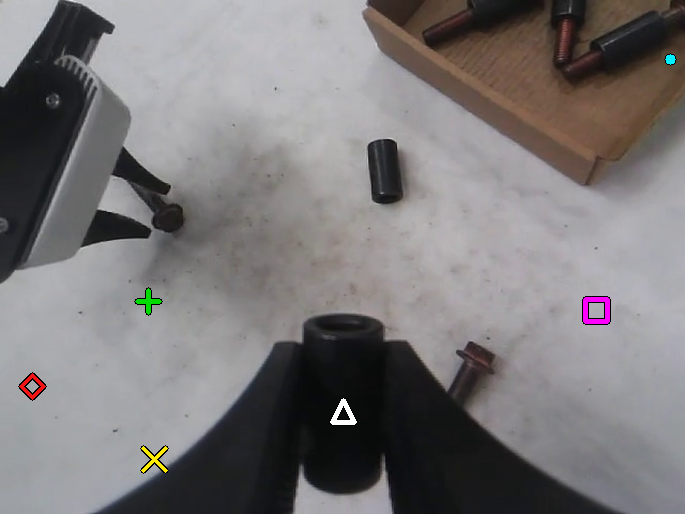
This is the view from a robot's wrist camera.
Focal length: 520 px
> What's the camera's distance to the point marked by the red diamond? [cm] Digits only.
33.7
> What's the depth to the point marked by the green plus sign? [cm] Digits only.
33.0
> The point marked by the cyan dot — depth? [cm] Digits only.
28.4
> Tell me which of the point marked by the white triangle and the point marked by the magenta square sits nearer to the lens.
point marked by the white triangle
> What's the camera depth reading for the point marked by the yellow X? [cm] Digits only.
30.4
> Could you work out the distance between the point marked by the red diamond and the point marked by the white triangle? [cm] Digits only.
31.1
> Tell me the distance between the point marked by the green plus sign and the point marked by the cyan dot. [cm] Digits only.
33.2
